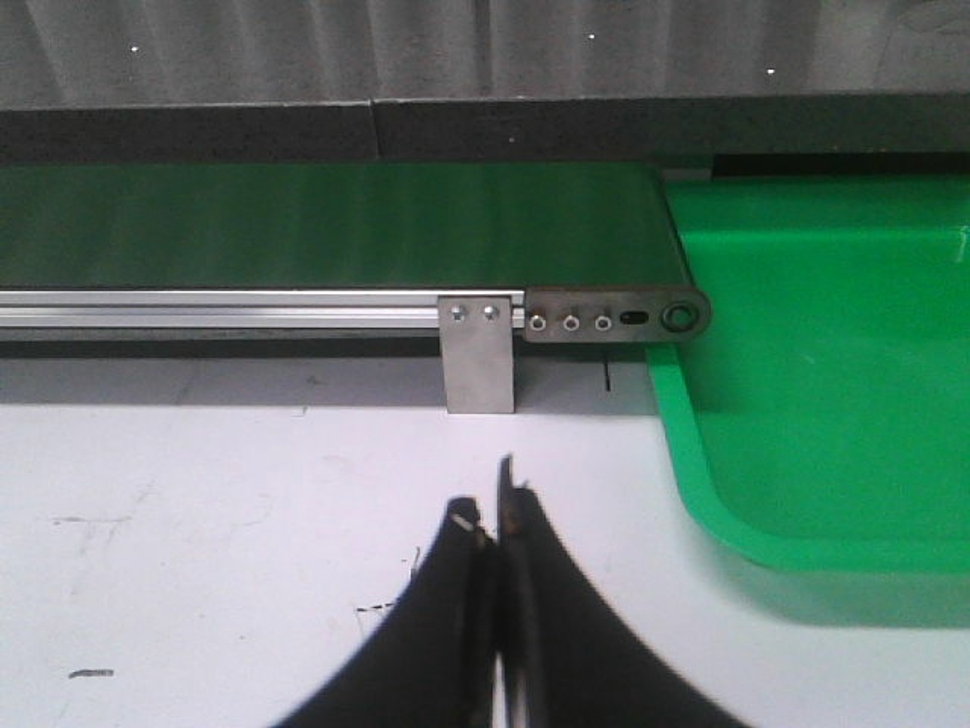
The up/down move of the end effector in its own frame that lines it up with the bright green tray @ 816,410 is 8.5 centimeters down.
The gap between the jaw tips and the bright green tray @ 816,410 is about 29.2 centimeters.
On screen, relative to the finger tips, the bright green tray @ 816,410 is higher.
